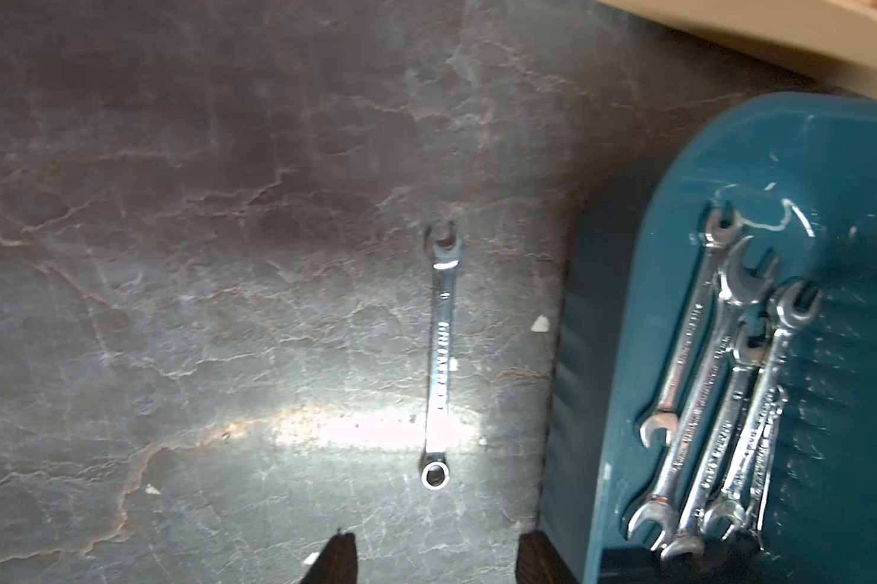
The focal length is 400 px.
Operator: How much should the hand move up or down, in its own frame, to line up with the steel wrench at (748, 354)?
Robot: Down: 2.5 cm
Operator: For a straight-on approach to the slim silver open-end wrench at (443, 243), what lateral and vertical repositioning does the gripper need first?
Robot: Right: 0.2 cm / up: 3.8 cm
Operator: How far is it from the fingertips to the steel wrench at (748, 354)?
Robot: 21.4 cm
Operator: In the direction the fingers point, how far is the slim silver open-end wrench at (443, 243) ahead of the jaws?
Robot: 11.3 cm
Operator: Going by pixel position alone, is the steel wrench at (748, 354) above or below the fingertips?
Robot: Above
